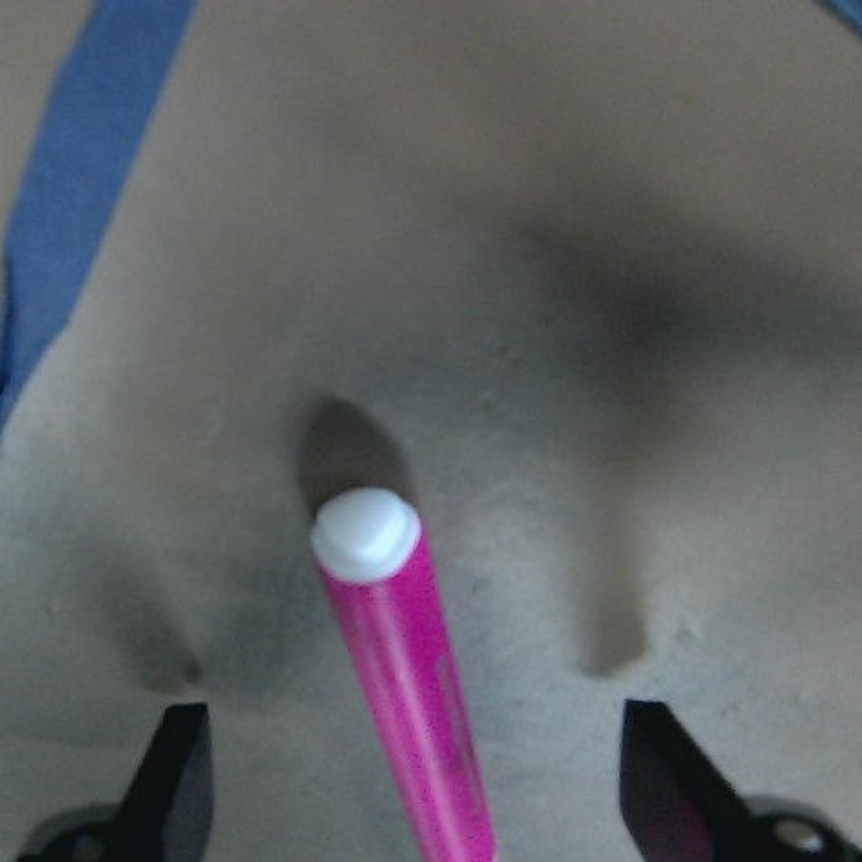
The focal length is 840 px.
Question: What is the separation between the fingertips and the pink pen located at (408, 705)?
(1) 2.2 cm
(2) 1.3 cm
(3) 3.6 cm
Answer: 3

